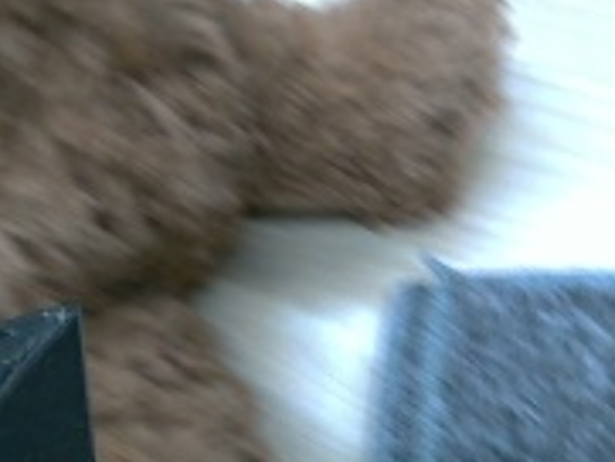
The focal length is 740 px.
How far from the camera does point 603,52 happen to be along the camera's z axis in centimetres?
27.7

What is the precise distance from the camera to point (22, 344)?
82 millimetres

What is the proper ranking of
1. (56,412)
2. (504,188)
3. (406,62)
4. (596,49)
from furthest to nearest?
(596,49) → (504,188) → (406,62) → (56,412)

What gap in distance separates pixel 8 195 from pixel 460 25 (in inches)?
5.16

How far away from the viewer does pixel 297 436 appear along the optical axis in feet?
0.665

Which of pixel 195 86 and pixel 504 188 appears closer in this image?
pixel 195 86

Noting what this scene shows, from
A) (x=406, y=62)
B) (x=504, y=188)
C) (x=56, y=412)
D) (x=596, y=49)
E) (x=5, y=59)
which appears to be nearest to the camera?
(x=56, y=412)

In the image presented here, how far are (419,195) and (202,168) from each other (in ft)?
0.233

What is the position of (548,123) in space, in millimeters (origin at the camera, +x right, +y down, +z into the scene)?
(85, -37, 259)

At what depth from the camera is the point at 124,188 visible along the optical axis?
0.186 m

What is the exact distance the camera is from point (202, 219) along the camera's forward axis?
7.87 inches

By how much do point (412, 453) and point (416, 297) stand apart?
46 mm

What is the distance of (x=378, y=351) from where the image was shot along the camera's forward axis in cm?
21.5

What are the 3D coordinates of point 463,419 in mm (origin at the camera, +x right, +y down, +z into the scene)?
(38, 46, 176)

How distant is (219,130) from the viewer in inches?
7.79

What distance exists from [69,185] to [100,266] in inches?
0.84

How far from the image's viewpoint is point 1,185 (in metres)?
0.177

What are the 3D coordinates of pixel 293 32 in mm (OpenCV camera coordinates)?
(-4, -57, 220)

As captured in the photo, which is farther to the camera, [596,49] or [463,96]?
[596,49]

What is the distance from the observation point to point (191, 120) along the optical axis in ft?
0.633

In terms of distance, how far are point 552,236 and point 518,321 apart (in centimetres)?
5.1
